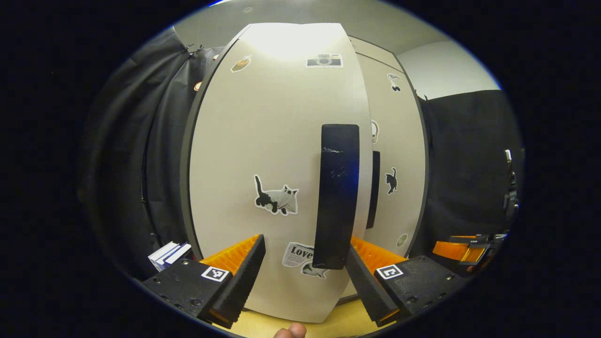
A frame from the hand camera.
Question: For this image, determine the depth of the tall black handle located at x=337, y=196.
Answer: 11.2 centimeters

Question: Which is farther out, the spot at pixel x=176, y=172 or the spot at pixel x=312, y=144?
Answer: The spot at pixel x=176, y=172

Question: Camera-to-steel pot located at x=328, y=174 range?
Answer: Not in view

